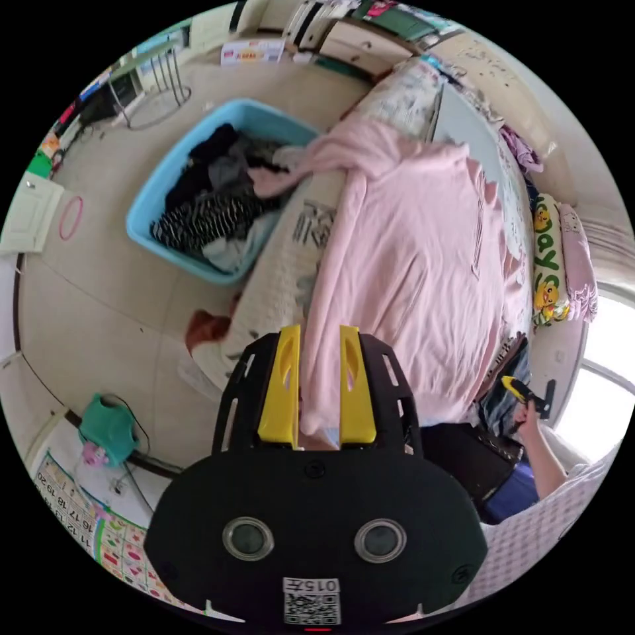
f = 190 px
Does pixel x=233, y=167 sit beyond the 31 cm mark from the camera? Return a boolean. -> true
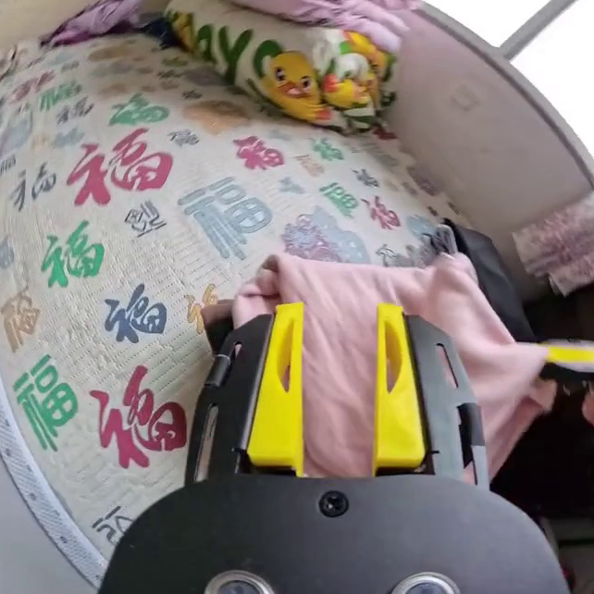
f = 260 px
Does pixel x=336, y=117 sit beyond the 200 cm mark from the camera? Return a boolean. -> false
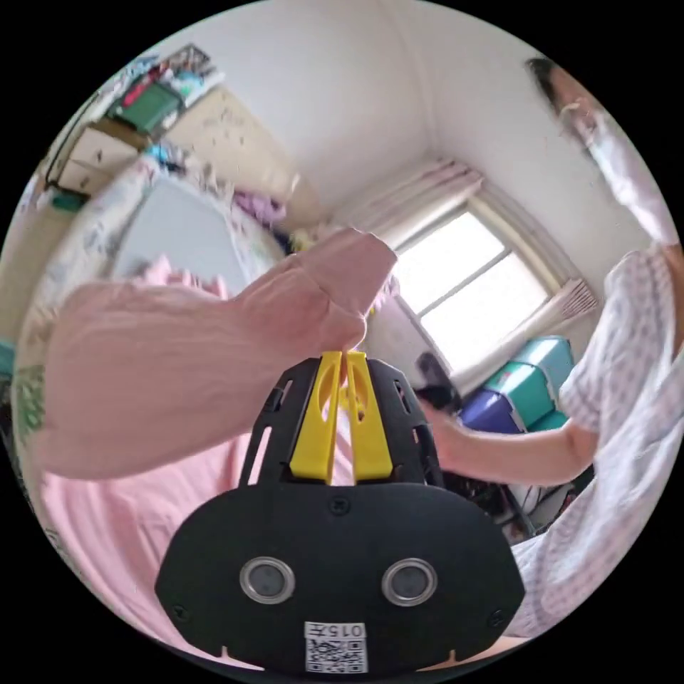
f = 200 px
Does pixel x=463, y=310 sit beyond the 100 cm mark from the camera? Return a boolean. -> true
